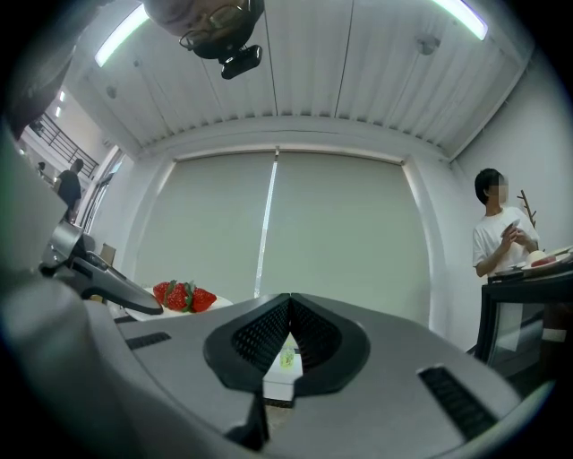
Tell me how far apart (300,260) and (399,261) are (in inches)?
38.15

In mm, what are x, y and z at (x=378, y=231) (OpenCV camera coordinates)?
(855, 38, 1199)

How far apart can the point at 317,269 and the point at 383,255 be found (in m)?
0.649

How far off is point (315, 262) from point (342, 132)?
5.009 ft

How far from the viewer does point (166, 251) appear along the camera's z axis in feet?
3.971

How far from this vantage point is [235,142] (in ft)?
4.958

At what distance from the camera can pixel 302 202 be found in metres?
1.338

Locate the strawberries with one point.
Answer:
(183,295)

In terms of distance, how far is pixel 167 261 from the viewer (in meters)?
1.176

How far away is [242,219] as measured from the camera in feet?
4.251

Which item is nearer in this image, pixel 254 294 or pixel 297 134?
pixel 254 294

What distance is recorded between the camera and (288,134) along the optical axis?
143.8 centimetres

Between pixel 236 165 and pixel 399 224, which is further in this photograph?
pixel 236 165

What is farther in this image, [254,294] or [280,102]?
[280,102]

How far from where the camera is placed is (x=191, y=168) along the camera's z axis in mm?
1584

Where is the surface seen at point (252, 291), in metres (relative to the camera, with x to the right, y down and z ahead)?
(-0.330, 0.549, 1.075)

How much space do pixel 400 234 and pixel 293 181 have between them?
1.271 metres

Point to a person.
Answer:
(500,234)

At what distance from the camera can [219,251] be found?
1.197 m
